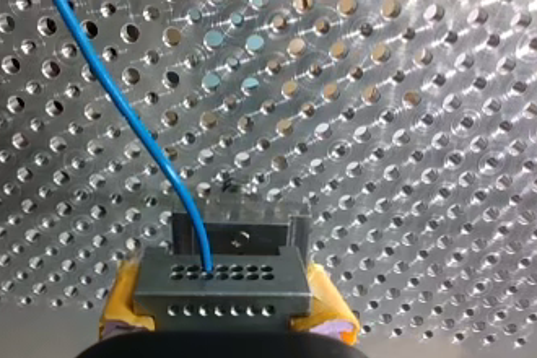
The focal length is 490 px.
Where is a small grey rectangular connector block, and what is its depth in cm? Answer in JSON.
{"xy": [244, 296], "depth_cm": 11.3}
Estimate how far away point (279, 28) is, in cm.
23.4
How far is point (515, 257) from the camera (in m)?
0.29
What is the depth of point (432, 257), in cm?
29.1
